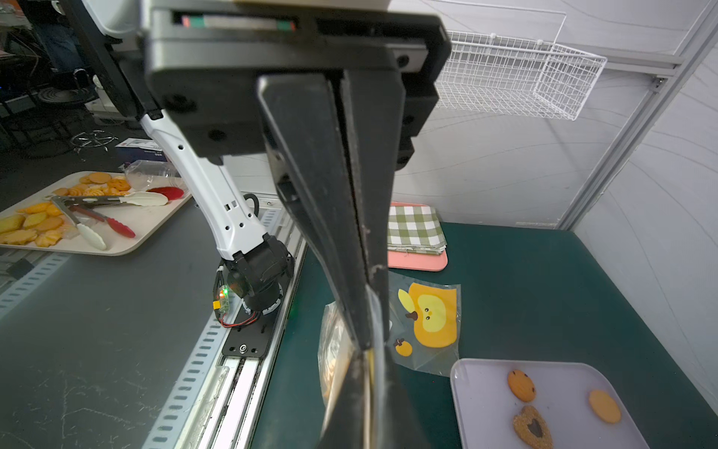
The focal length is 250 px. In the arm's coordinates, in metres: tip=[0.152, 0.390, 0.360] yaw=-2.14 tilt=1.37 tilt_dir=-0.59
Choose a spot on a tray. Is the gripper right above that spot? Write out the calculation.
Tray: pixel (487, 404)
Where the gripper would land: (369, 362)
Error right in the picture ≈ 0.224 m
Error up in the picture ≈ 0.102 m (measured parallel to the ground, though from here the point appears below the landing spot)
Picture right, in the arm's axes = (cos(yaw), sin(yaw)) = (cos(-2.14), sin(-2.14)) = (-0.539, -0.842)
Picture up, in the arm's axes = (-sin(yaw), cos(yaw)) = (0.842, -0.539)
Move = error right × picture right + error up × picture up = 0.224 × (-0.539, -0.842) + 0.102 × (0.842, -0.539) = (-0.035, -0.244) m
New position = tip + move = (0.152, 0.390) + (-0.035, -0.244) = (0.117, 0.146) m
Length of the move = √((-0.035)² + (-0.244)²) = 0.246 m
Lined up (within 0.02 m)? 0.246 ≥ 0.02, so no
